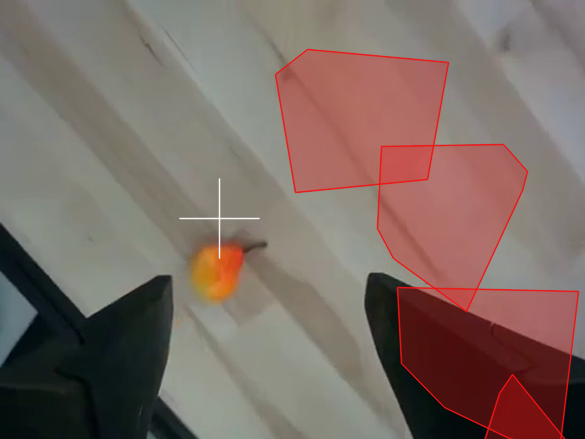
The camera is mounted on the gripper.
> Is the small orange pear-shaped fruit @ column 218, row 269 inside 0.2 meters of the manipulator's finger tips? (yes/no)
yes
